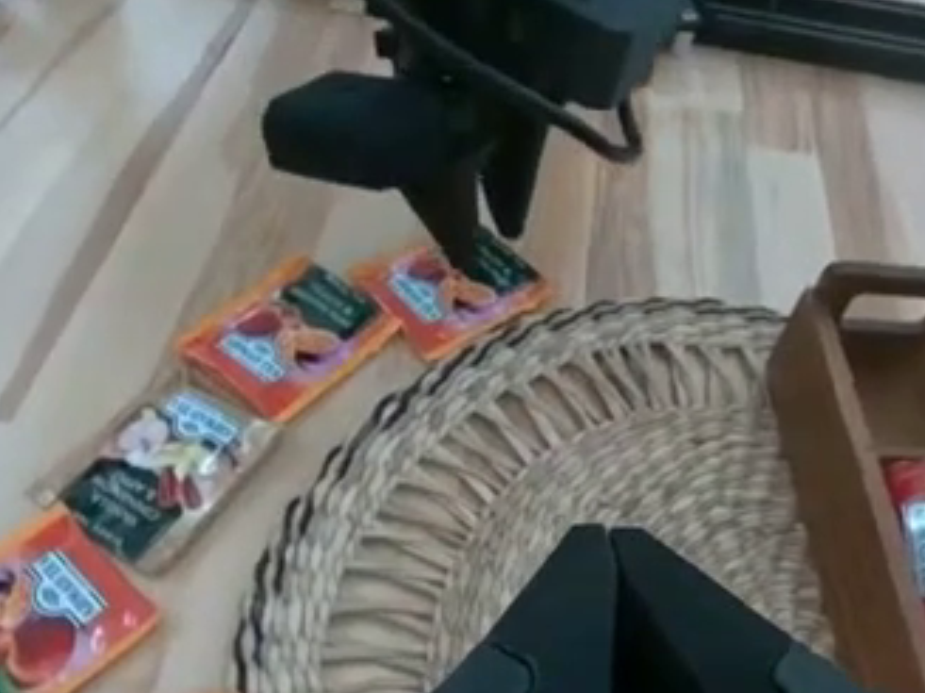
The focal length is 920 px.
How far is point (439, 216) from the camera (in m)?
0.381
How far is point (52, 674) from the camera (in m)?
0.296
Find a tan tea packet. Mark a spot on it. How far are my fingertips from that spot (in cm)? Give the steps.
Where the fingertips would meet: pixel (610, 554), depth ≈ 10.9 cm
Tan tea packet: pixel (142, 482), depth ≈ 34.4 cm
Ahead = object depth - fingertip depth = 34.4 - 10.9 = 23.5 cm
Right of the fingertips ≈ -15.3 cm
Down from the fingertips ≈ 1.3 cm
Total distance = √(ahead² + right² + down²) = √(23.5² + (-15.3)² + 1.3²) = 28.1 cm
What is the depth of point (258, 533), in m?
0.340
